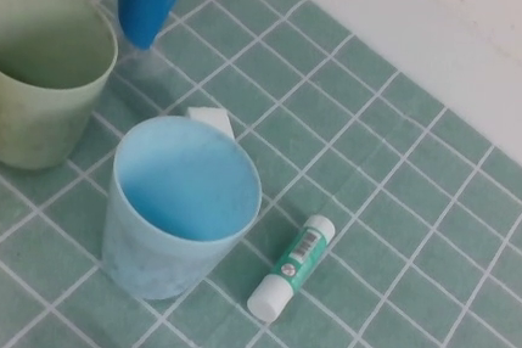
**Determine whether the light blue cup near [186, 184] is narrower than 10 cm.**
Yes.

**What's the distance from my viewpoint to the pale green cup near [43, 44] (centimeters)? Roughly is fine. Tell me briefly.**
The pale green cup near [43, 44] sits about 43 cm away.

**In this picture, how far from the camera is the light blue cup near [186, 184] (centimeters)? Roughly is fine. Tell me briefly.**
Around 41 cm.

